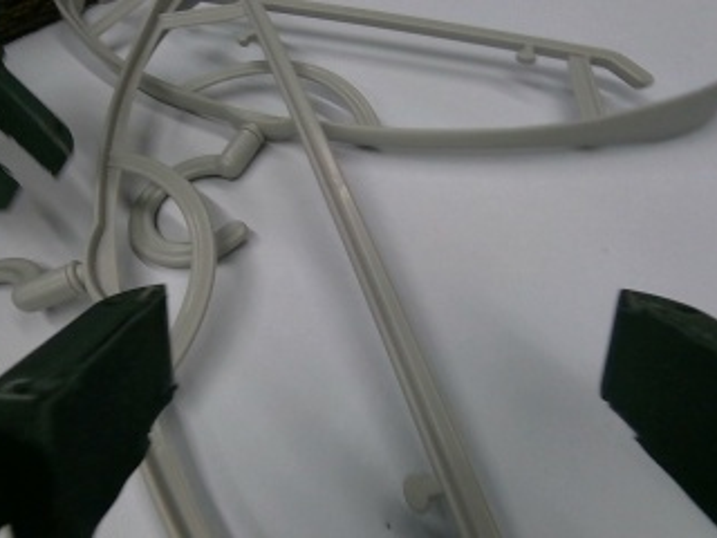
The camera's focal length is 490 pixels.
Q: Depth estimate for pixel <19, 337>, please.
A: Estimated at 18.8 cm.
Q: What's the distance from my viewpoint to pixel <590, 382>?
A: It's roughly 16.8 cm from the lens.
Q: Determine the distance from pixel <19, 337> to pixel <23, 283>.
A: Somewhere around 2.4 cm.
